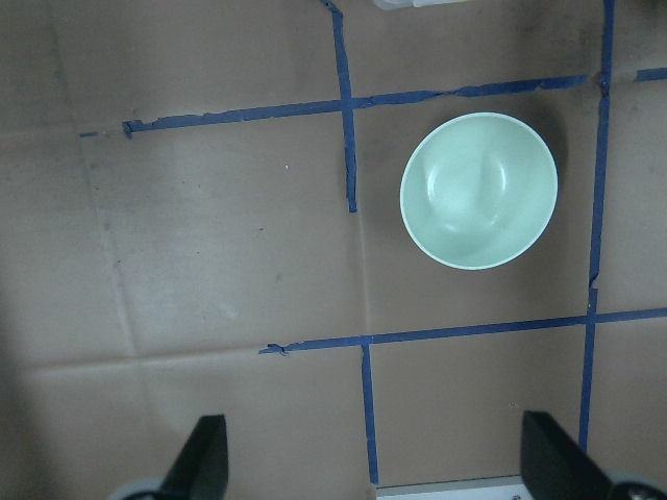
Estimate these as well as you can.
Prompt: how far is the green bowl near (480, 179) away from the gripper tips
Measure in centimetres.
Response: 34.7 cm.

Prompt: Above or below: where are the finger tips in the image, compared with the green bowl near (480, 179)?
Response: Below.

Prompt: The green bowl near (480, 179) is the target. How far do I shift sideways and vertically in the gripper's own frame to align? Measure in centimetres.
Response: 12.5 cm to the right; 9.7 cm up.

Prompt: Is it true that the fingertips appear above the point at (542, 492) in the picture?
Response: Yes.

